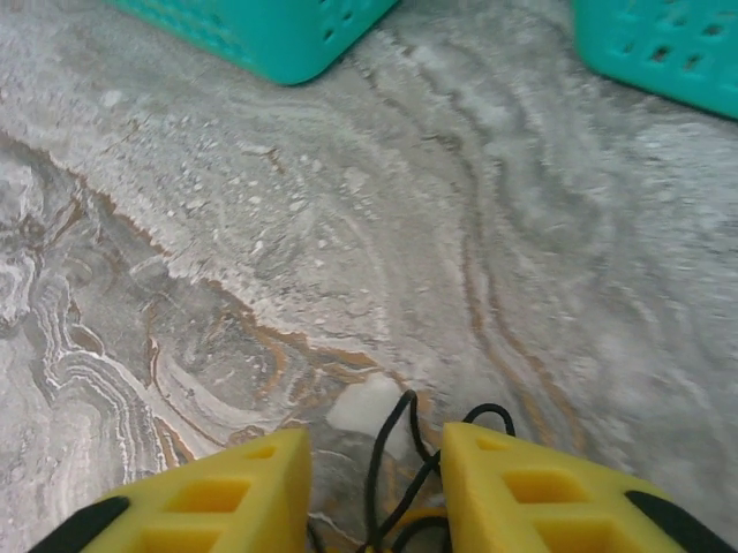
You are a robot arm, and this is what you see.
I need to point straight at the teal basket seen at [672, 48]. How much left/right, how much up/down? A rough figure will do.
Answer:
Jog 8 centimetres to the right and 8 centimetres up.
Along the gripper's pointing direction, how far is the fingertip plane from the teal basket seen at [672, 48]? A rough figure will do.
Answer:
Roughly 7 centimetres.
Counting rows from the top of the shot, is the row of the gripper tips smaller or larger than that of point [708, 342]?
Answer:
The row number is larger for the gripper tips.
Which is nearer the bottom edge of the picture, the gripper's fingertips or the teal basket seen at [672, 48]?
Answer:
The gripper's fingertips are closer to the bottom edge than the teal basket seen at [672, 48].
